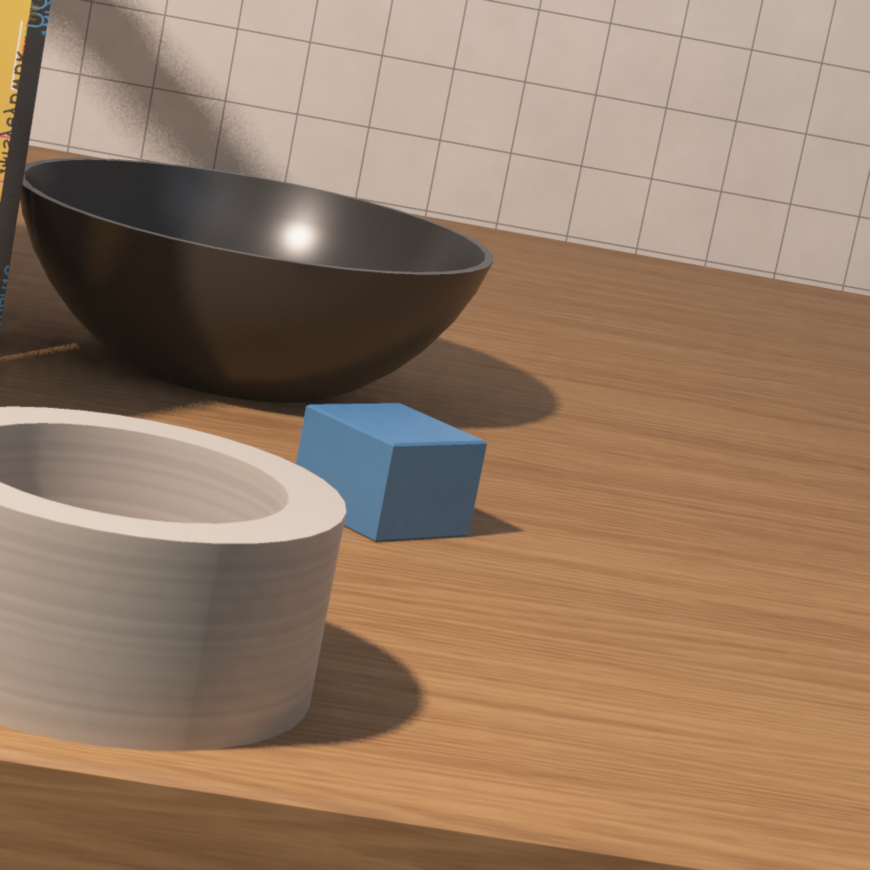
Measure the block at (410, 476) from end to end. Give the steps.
Real span ≈ 5.4 cm
Edge pixels: (297, 455), (477, 489)
Span in the image = sqrt((477 - 297)^2 + (489 - 455)^2) = 183 px
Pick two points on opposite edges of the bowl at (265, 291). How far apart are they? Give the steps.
Real span ≈ 14.3 cm
Edge pixels: (33, 247), (448, 326)
Span in the image = sqrt((448 - 33)^2 + (326 - 247)^2) = 422 px
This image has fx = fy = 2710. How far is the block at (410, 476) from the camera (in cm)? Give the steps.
Distance from the camera = focal length * real span / span in the image = 2710 * 5.4 / 183 = 80.0 cm
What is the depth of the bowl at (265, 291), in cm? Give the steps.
Distance from the camera = focal length * real span / span in the image = 2710 * 14.3 / 422 = 91.8 cm
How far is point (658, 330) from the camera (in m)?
1.21
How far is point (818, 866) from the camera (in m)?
0.60
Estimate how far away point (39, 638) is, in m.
0.58
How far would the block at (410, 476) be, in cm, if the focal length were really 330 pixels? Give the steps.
Distance from the camera = focal length * real span / span in the image = 330 * 5.4 / 183 = 9.7 cm
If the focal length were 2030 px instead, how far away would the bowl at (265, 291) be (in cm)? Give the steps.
Distance from the camera = focal length * real span / span in the image = 2030 * 14.3 / 422 = 68.8 cm
